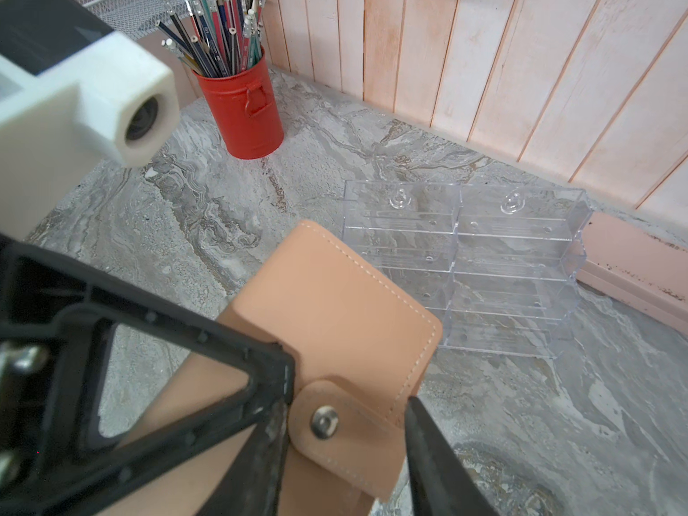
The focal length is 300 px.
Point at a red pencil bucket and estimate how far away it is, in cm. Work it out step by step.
Pixel: (241, 98)
Edge pixels: (233, 76), (255, 158)
Size in pixels = √((255 − 233)² + (158 − 76)²) = 85 px
True size ≈ 10.8 cm
Depth = focal length × true size / size in pixels = 300 × 10.8 / 85 = 38.1 cm
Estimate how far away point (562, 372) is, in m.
0.265
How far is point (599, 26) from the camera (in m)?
0.304
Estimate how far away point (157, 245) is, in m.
0.373
